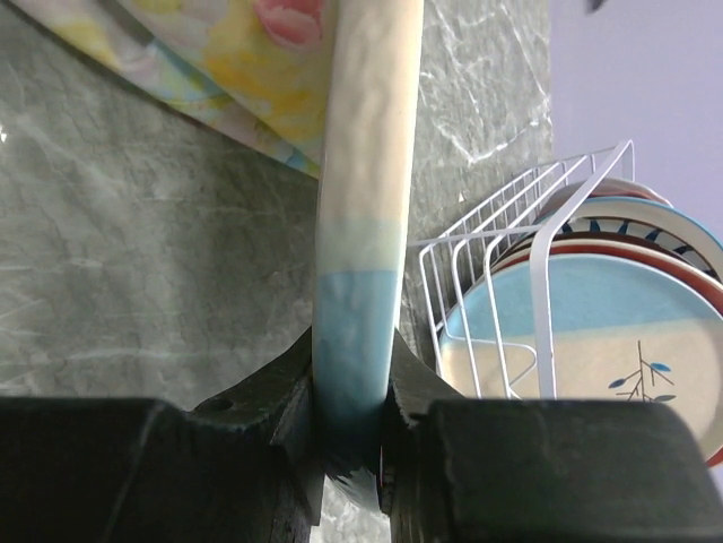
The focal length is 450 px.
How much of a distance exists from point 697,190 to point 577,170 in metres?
0.141

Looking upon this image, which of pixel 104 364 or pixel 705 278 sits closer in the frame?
pixel 104 364

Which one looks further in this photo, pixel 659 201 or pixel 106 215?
pixel 659 201

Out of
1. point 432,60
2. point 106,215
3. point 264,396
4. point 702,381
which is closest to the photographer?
point 264,396

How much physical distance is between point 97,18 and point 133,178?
0.193 feet

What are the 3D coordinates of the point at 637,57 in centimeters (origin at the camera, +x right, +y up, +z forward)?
(32.8, 25.9, 53.8)

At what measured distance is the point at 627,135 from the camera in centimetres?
56.9

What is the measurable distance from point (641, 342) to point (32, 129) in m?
0.356

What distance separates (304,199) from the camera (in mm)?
262

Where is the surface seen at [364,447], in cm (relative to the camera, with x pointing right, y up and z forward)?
(-0.1, -3.6, 9.0)

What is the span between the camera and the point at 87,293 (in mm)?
174

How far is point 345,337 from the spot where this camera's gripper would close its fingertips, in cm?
6.8

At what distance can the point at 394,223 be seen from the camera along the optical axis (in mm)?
76

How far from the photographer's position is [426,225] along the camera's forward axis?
37.0 cm

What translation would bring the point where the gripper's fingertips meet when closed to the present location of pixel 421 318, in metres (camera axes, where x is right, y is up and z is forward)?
(0.049, -0.022, 0.221)

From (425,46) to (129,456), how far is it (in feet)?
1.242

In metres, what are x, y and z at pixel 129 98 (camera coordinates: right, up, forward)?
(-0.100, 0.070, 0.182)

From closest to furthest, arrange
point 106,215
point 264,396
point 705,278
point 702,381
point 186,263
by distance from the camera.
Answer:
1. point 264,396
2. point 106,215
3. point 186,263
4. point 705,278
5. point 702,381

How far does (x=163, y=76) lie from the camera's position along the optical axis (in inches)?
6.89

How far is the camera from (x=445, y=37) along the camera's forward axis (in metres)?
0.379

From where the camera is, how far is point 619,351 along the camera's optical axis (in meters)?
0.312

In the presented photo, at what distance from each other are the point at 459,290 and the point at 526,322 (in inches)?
2.14

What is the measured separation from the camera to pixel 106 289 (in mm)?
180

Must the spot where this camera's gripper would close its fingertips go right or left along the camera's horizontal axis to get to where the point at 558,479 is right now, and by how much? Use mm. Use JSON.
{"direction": "right", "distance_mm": 18}

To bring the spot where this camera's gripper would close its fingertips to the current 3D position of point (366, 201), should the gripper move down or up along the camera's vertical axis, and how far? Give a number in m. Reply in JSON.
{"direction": "up", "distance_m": 0.030}

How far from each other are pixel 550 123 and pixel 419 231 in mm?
362

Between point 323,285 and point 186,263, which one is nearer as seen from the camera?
point 323,285
